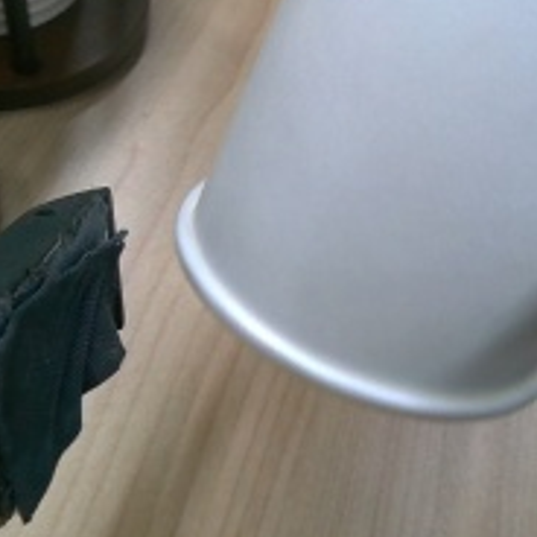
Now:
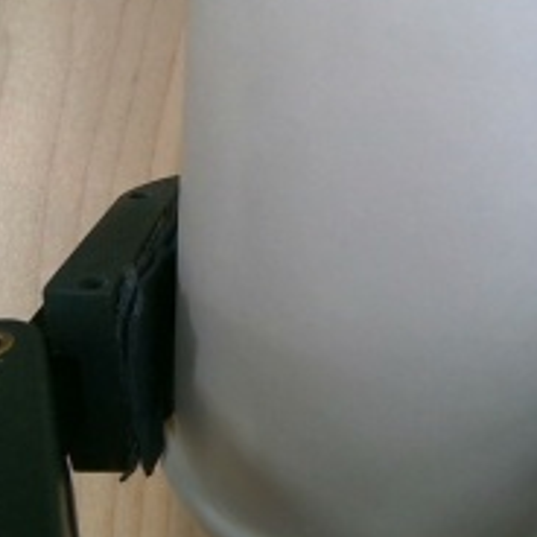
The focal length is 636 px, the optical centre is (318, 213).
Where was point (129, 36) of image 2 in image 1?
hidden
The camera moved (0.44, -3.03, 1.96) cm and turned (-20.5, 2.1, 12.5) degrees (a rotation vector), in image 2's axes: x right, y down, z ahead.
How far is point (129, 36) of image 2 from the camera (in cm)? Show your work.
Same point in image 1: hidden, so can't triangulate
Estimated depth ≈ 17.3 cm
